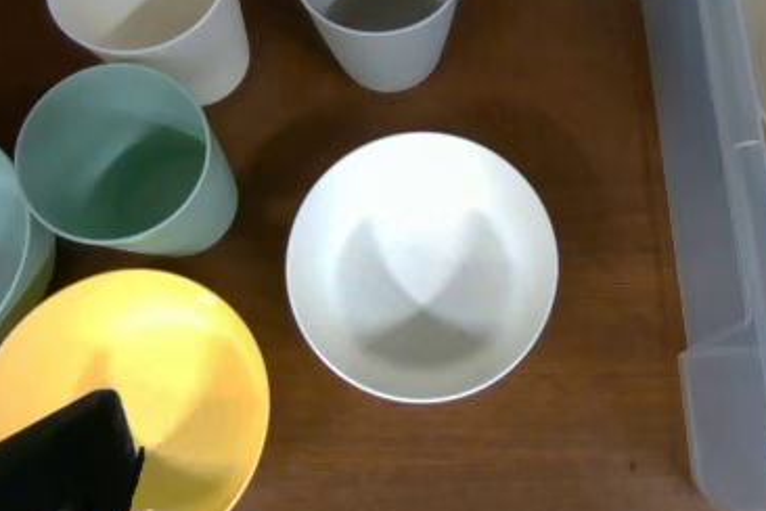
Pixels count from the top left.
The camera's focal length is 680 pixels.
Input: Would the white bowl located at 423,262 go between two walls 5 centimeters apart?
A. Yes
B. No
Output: B.
